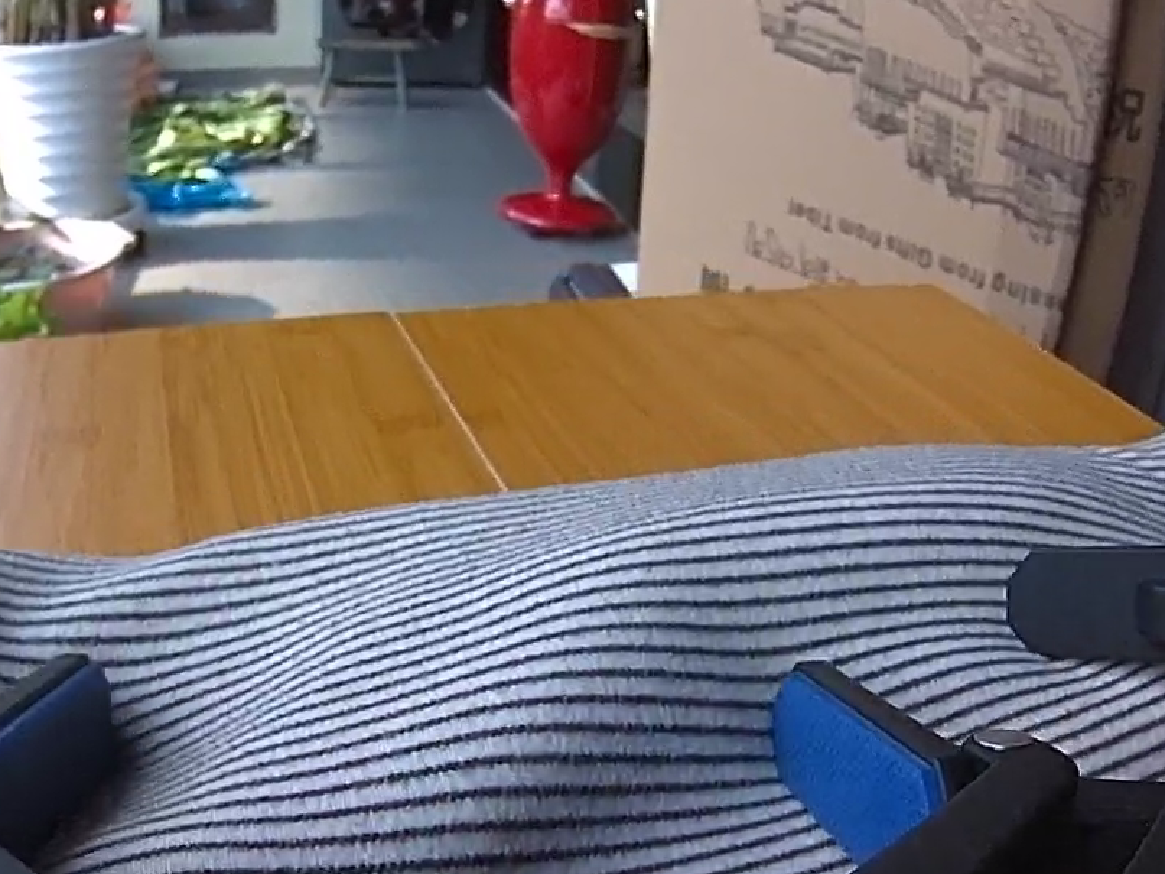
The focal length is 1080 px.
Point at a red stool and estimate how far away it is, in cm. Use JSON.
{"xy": [566, 85], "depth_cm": 201.6}
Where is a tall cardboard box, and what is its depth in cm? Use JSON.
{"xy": [884, 42], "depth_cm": 76.7}
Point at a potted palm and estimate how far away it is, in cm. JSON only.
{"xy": [68, 114], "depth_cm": 178.4}
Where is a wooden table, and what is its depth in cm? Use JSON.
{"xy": [176, 418], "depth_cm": 32.3}
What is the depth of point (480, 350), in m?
0.374
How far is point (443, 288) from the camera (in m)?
1.895
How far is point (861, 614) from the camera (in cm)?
14.9
